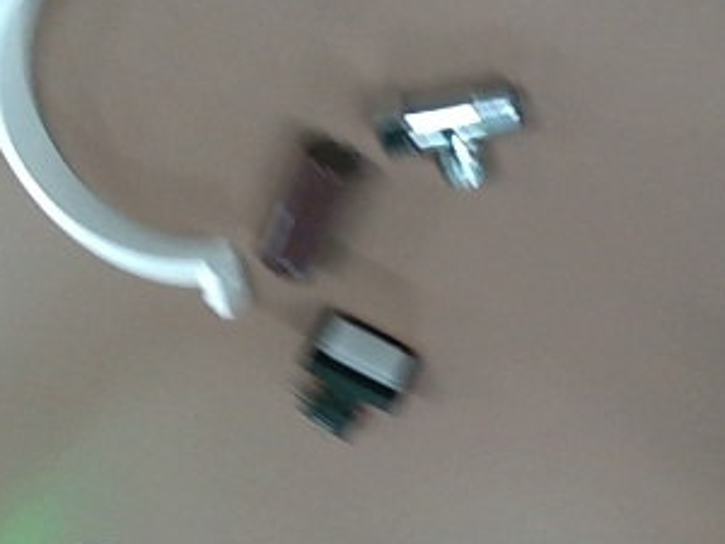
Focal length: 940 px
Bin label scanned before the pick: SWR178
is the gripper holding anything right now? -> No, nothing looks held, and the loose parts are just lying on the surface.
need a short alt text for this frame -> Blurry view of small parts on a brownish surface
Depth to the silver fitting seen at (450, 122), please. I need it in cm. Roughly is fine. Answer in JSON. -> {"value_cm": 37}
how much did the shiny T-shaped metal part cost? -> Can't tell, a photo doesn't show what it cost.
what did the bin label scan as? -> SWR178
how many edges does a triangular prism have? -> A triangular prism has 9 edges.
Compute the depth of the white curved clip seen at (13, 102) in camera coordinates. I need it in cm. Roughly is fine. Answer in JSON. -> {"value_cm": 43}
